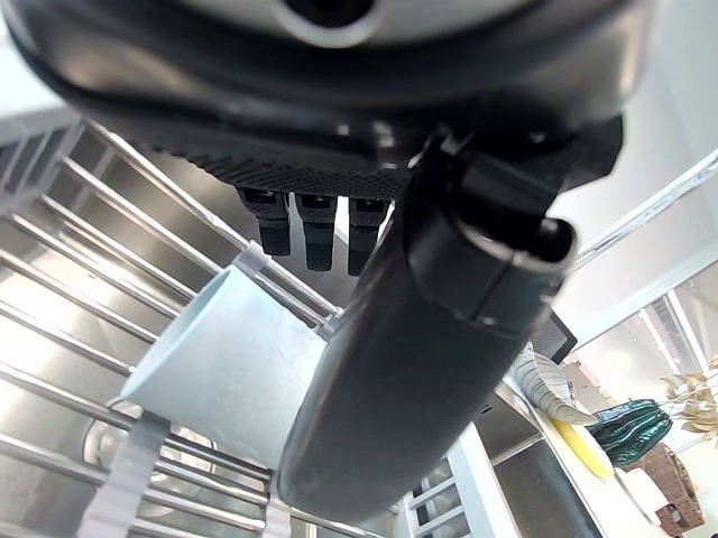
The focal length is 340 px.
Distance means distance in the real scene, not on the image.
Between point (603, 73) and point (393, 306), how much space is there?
0.144ft

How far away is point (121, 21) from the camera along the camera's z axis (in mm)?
40

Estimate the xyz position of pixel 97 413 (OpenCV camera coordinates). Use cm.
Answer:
(-13.3, 6.3, 16.2)

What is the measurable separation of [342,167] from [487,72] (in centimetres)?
2.6

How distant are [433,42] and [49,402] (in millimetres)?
234

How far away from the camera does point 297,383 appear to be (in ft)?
0.609

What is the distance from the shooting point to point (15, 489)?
144 mm

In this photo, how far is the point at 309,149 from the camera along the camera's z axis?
0.054 metres

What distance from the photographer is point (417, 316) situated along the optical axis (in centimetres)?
6.1

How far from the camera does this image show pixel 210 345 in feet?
0.541

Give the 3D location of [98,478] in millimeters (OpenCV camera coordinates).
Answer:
(-122, 86, 149)

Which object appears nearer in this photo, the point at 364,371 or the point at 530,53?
the point at 530,53

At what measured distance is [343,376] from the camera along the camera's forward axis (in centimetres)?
7.1

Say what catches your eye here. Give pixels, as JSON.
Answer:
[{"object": "cup", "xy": [224, 370]}]

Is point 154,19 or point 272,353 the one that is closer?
point 154,19

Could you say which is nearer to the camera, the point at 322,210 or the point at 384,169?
the point at 384,169

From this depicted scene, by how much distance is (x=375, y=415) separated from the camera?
0.073 metres
